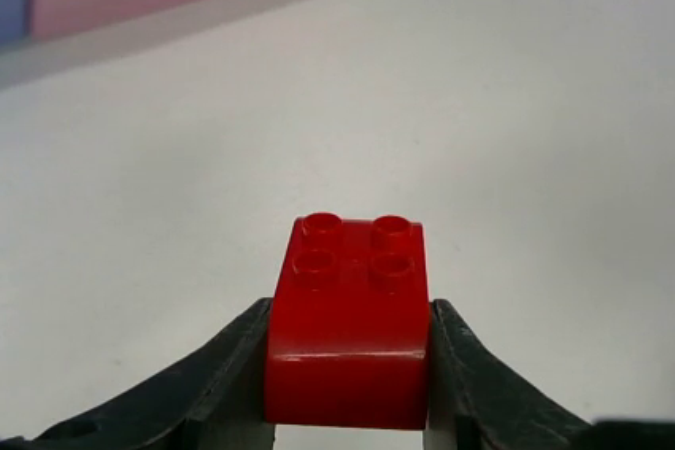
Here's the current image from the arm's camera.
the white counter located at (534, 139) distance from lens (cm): 42
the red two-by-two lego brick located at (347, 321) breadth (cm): 3
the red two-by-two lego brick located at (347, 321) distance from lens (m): 0.12
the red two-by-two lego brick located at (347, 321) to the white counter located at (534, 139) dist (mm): 332
